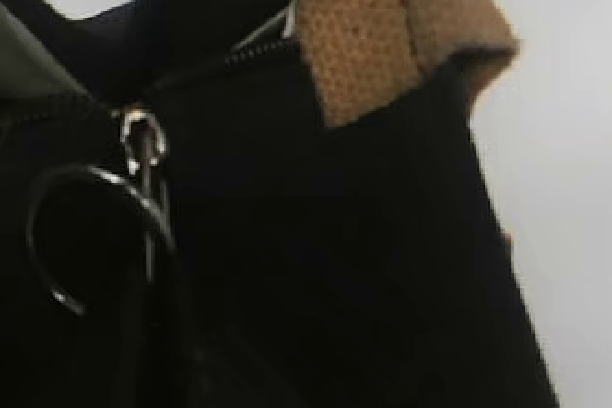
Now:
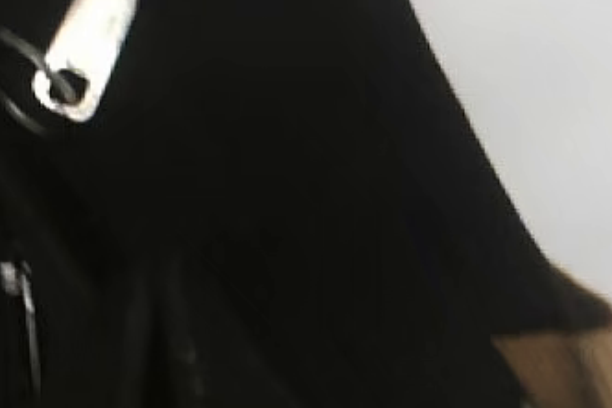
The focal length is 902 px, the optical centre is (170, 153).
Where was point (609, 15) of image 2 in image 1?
out of view
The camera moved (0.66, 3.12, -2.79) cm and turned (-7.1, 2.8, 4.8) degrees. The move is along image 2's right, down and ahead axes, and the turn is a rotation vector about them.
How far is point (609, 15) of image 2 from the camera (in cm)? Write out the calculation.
Same point in image 1: out of view, so can't triangulate
Estimated depth ≈ 35.5 cm
